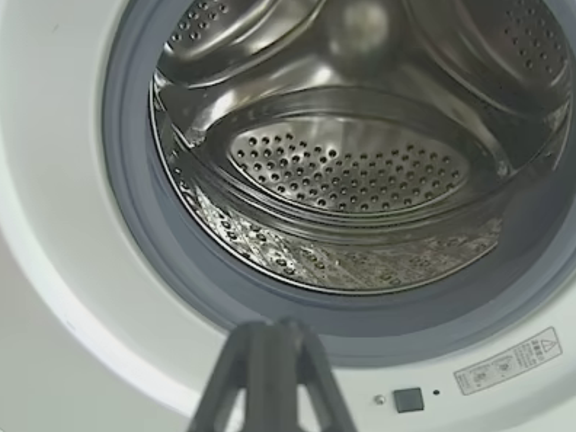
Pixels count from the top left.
pixel (x=61, y=390) or pixel (x=434, y=12) farther away: Pixel (x=61, y=390)
depth reading for pixel (x=355, y=86): 485mm
d(pixel (x=229, y=42), pixel (x=61, y=390)): 302mm
sensor-to-pixel (x=454, y=172) distance: 493mm
pixel (x=355, y=98) range from camera: 491mm
